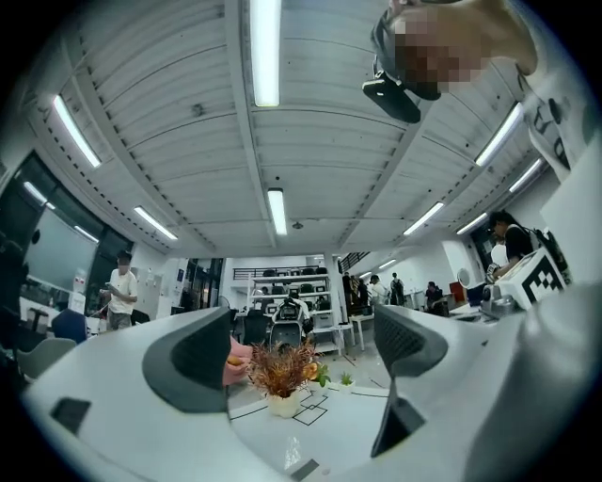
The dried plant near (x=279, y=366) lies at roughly 0.33 m from the camera.
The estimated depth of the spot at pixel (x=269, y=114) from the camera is 1.19 m.
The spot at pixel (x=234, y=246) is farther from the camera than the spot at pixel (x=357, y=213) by 0.92 m.
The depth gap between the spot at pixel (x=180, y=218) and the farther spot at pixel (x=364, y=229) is 1.08 m.
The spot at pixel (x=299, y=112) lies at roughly 1.20 m from the camera.
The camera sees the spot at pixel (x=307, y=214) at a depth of 2.82 m.
